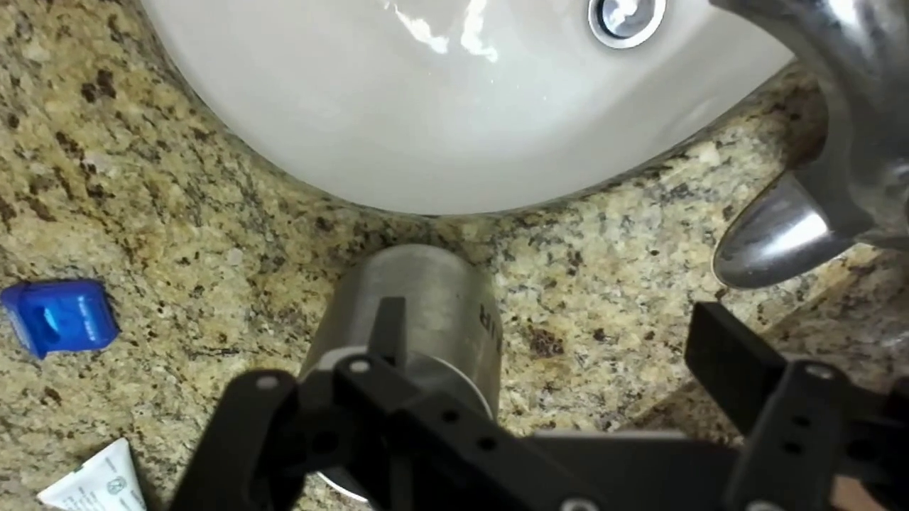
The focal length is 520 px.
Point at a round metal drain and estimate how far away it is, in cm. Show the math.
Location: (629, 30)
Opposite edges: (589, 24), (659, 24)
Span in pixels = 659 - 589 = 70 px
Actual span ≈ 3.2 cm
Distance from the camera = focal length · actual span / span in pixels = 520 · 3.2 / 70 = 23.8 cm
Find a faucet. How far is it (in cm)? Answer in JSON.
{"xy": [831, 206], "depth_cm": 23.5}
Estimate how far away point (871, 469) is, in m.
0.114
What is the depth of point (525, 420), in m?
0.329
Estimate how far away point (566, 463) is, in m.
0.088
